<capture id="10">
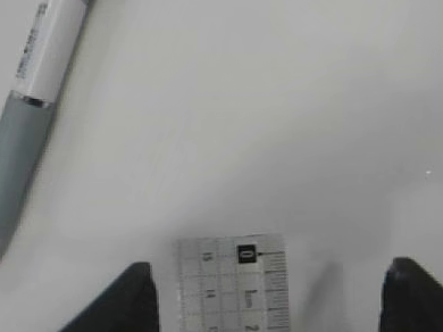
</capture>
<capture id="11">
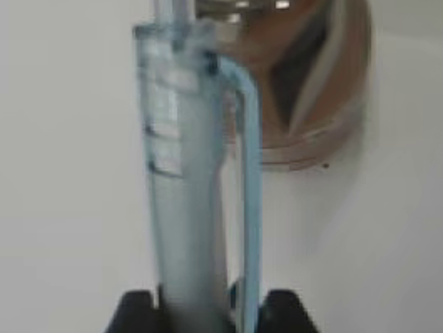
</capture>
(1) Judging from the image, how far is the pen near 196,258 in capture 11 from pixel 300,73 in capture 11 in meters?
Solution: 0.089
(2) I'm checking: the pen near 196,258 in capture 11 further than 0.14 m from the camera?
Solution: No.
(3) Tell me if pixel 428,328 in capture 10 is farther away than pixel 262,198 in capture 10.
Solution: No.
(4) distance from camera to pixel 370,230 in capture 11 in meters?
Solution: 0.281
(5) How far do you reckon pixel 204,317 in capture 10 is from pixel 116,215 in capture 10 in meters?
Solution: 0.039
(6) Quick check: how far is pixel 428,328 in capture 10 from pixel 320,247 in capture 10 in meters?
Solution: 0.071
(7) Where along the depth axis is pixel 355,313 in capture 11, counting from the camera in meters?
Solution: 0.278
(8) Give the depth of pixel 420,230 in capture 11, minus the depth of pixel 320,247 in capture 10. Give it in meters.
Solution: 0.120
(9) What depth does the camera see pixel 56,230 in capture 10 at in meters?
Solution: 0.166
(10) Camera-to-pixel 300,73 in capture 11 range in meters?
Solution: 0.187
